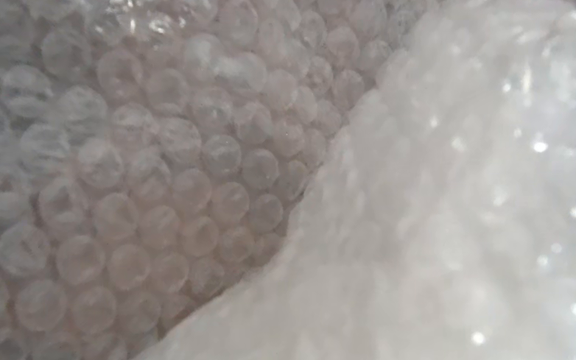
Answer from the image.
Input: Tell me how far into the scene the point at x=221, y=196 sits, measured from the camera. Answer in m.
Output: approx. 0.123 m
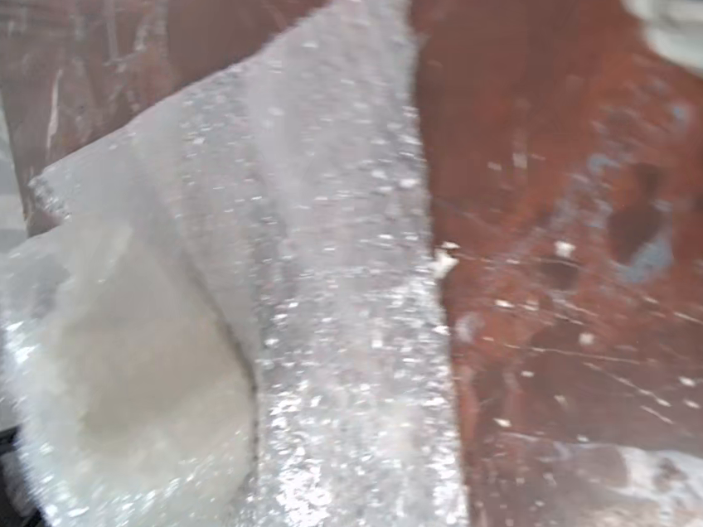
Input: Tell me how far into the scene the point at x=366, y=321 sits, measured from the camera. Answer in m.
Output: approx. 0.235 m
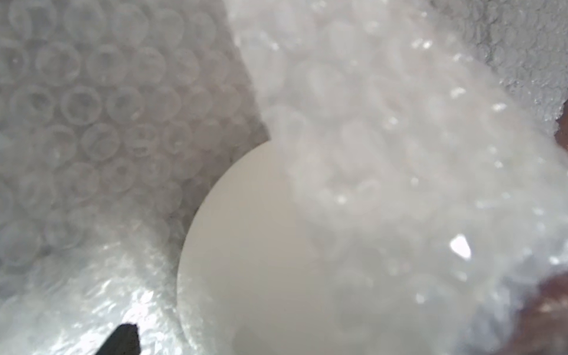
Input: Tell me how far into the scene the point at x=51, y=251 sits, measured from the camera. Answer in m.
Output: approx. 0.105 m
